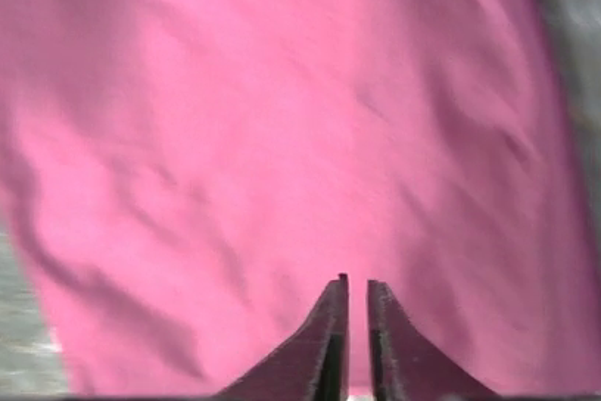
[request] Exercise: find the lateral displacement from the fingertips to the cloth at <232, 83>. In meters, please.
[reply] 0.043m to the left
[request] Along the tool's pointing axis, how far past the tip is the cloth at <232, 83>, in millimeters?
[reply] 80mm
